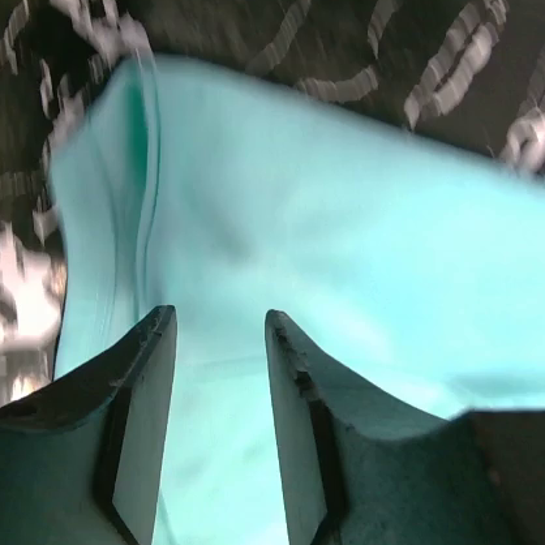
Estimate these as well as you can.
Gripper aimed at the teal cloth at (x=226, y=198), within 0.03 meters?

Yes.

